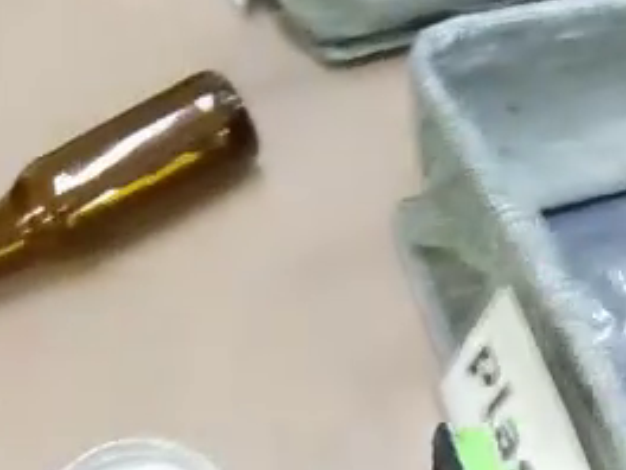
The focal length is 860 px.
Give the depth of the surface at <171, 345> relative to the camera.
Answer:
38.1 cm.
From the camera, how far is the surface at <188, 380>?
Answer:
36.9 cm.
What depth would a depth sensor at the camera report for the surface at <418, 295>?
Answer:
38.3 cm.
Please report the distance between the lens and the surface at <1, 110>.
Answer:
49.0 cm.
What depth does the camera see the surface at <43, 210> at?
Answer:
38.9 cm.
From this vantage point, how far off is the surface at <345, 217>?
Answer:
41.6 cm.
